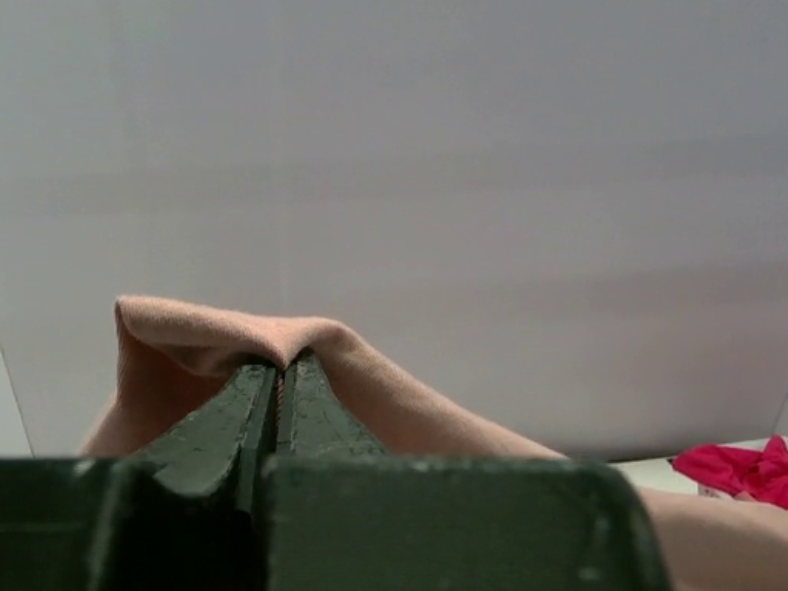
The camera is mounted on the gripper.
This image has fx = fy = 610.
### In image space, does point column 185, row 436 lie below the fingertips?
Yes.

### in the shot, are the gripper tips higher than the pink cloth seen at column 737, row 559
Yes.

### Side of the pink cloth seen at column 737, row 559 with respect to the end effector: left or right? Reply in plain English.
With the gripper as reference, the pink cloth seen at column 737, row 559 sits to the right.

